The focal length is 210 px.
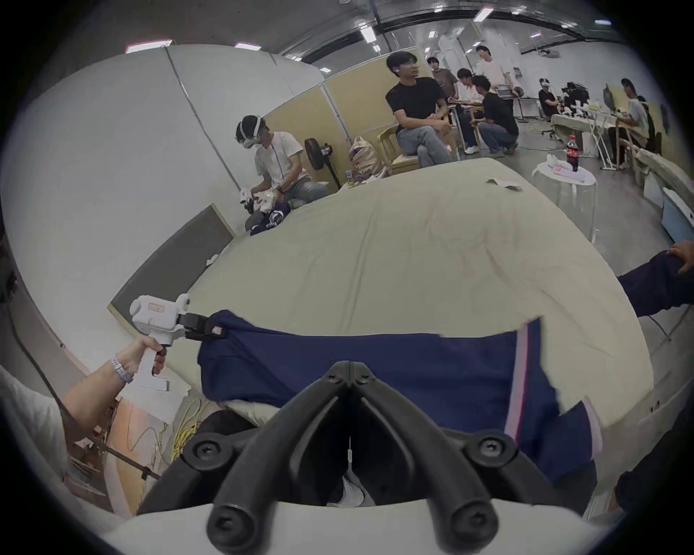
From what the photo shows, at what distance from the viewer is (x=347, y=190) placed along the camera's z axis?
3.744 ft

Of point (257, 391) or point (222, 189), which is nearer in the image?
point (257, 391)

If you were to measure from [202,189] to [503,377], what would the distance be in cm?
214.8

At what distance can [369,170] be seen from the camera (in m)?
1.756

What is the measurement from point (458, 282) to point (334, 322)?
10.32 inches

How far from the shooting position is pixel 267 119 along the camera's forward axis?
1.729 metres

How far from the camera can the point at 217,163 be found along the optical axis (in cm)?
155.4

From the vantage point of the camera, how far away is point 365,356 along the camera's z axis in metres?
0.317

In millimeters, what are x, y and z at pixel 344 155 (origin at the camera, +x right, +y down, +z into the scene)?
(-26, -1276, 1900)

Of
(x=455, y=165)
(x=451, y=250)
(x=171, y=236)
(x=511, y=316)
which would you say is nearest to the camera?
(x=511, y=316)

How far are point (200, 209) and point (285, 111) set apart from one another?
134.7cm

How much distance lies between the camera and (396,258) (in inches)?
19.18

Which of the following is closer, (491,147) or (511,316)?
(511,316)

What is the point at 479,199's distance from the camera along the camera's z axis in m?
0.532

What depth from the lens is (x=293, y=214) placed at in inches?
49.80

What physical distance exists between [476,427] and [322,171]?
2.285 metres

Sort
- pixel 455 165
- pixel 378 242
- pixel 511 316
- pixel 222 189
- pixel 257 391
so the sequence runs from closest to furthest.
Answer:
pixel 511 316 < pixel 257 391 < pixel 378 242 < pixel 455 165 < pixel 222 189

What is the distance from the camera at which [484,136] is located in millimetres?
1827

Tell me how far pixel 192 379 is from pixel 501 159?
3411 mm

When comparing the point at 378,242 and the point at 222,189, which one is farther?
the point at 222,189

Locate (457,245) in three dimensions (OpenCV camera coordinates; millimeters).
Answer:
(256, -76, 432)

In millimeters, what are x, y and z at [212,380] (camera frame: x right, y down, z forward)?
(-301, 231, 360)

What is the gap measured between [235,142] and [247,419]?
2478mm
